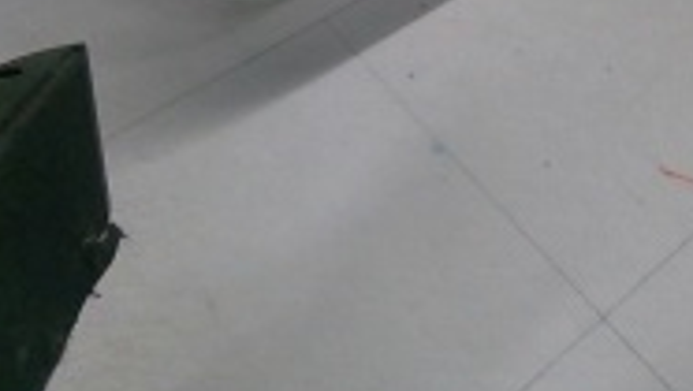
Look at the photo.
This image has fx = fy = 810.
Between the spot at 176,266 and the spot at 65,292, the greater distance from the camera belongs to the spot at 176,266.
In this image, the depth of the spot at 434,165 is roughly 17.7 centimeters.
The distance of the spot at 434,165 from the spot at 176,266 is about 5.9 centimeters.
